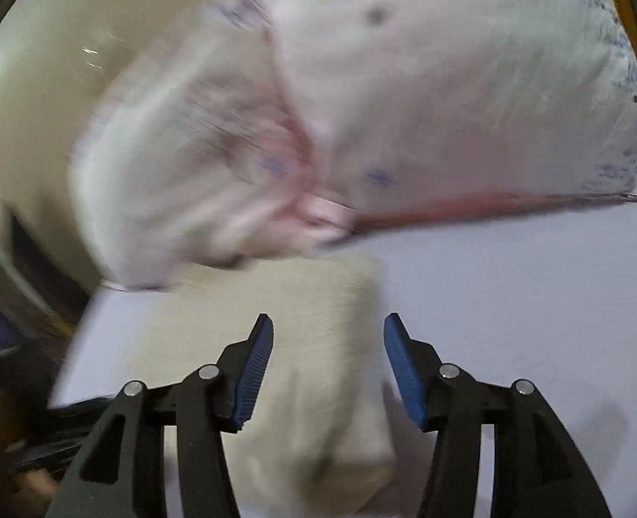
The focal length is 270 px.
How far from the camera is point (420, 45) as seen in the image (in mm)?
167

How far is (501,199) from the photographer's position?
24.9 cm

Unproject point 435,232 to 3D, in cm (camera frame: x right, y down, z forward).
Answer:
(11.9, -2.7, 25.4)

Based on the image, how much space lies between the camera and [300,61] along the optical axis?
227 millimetres

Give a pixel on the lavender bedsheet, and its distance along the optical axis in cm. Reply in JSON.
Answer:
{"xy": [526, 319], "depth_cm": 15.6}

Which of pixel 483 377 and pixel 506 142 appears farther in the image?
pixel 506 142

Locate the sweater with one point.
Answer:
[285,362]

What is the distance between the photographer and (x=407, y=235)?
26.7 centimetres

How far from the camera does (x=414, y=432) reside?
13.9 cm

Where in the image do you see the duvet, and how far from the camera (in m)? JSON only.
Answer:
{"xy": [189, 166], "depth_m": 0.306}

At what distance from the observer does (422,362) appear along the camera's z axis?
0.084 metres

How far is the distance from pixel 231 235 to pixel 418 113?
275 millimetres

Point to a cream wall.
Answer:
(32,99)

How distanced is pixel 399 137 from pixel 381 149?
0.082ft

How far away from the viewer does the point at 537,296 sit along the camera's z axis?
162 mm

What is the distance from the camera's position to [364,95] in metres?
0.221

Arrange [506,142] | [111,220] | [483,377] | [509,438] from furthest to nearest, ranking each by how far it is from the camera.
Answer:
1. [111,220]
2. [506,142]
3. [483,377]
4. [509,438]

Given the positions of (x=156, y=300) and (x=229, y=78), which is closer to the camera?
(x=229, y=78)

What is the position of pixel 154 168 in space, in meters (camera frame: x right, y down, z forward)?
(-0.231, -0.127, 0.311)

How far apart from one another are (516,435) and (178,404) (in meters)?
0.096

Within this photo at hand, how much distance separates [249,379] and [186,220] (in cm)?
32.7
